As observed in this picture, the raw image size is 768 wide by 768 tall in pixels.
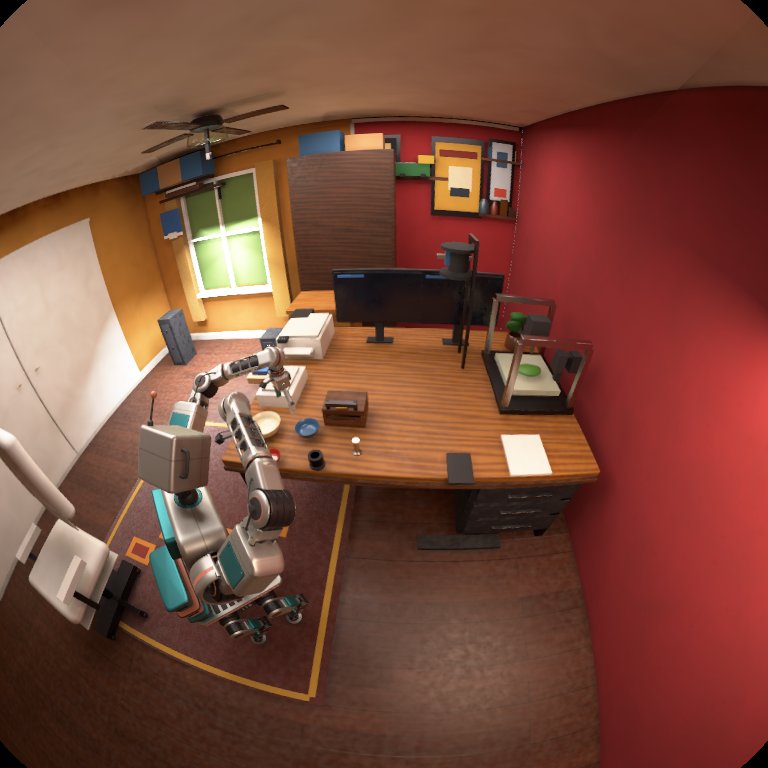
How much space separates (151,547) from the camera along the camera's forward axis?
65.56 inches

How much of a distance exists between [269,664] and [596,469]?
2061 mm

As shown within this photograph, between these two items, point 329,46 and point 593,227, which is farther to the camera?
point 593,227

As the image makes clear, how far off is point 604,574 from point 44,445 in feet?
15.572

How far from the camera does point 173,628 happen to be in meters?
1.237

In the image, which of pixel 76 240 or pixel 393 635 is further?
pixel 76 240

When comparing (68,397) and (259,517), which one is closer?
(259,517)

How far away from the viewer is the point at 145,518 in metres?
1.856

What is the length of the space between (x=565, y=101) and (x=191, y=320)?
507.6 cm

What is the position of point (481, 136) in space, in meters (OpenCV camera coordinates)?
(1.017, -2.581, 2.479)

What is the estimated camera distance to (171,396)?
3.135m

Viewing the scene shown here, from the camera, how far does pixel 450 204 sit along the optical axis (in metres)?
2.951

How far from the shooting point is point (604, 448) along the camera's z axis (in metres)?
1.541

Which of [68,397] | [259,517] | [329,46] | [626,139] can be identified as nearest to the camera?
[259,517]

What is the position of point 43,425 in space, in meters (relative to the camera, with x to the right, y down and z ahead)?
(-3.410, 0.416, 1.814)

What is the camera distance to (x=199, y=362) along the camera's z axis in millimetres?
3701

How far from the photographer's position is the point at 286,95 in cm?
146.5

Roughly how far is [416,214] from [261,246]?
1.871 meters

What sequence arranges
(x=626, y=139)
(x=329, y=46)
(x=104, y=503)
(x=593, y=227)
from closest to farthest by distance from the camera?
(x=329, y=46) → (x=626, y=139) → (x=593, y=227) → (x=104, y=503)

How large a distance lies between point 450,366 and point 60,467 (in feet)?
13.071

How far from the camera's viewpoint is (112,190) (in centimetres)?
232.9

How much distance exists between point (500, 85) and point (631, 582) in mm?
2935

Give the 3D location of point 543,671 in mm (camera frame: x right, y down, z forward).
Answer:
(900, 1622, 1088)
